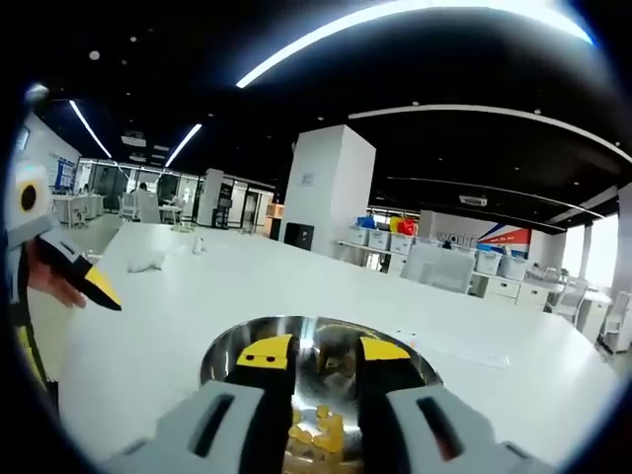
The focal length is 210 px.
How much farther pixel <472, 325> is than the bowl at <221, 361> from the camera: 0.32 metres.
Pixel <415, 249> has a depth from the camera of 1.31 metres.
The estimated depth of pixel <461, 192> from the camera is 4.89 metres.
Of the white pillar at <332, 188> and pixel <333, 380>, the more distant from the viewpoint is the white pillar at <332, 188>.
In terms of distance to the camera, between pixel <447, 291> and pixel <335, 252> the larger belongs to pixel <335, 252>.
